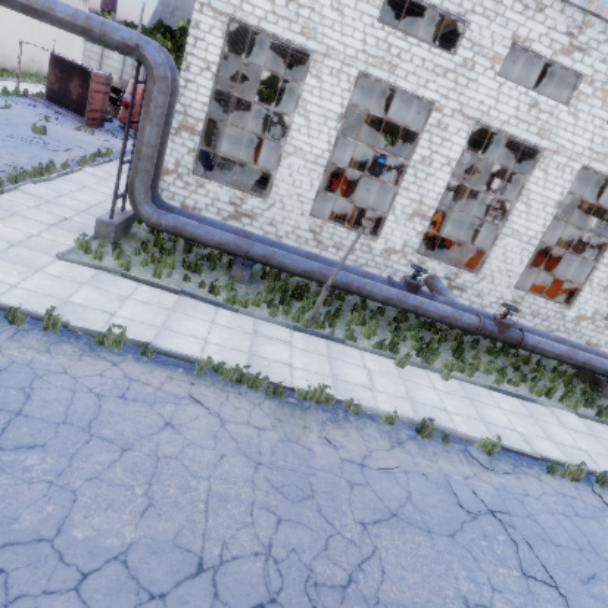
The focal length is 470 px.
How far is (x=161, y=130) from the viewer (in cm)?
1294

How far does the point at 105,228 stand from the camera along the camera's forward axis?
44.5ft

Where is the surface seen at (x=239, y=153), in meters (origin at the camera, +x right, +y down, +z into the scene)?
(-4.63, -10.67, 34.75)

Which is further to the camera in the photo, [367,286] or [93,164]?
[93,164]

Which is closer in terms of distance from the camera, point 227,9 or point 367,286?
point 367,286

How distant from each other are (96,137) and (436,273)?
20.5 meters

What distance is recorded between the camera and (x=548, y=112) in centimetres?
1700

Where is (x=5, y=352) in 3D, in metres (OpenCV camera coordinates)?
(-4.93, 0.83, 7.83)

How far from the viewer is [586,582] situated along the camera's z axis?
7397 mm

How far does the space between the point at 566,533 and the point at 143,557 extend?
7.52 meters

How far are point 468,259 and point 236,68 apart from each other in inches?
668

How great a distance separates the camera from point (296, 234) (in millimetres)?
18368

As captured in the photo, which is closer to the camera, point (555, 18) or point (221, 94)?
point (555, 18)

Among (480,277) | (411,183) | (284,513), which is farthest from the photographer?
(480,277)

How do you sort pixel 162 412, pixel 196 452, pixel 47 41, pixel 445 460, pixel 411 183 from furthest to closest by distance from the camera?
pixel 47 41
pixel 411 183
pixel 445 460
pixel 162 412
pixel 196 452

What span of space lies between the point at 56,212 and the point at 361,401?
35.4 ft

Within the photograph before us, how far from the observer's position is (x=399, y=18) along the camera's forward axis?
86.7ft

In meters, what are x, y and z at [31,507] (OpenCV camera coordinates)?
(-3.19, 2.40, 5.44)

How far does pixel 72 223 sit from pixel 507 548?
541 inches

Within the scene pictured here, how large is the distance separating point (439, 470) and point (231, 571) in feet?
16.0

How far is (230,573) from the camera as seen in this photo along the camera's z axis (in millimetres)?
5484

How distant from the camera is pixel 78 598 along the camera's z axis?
4686mm

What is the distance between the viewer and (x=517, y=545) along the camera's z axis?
765 centimetres
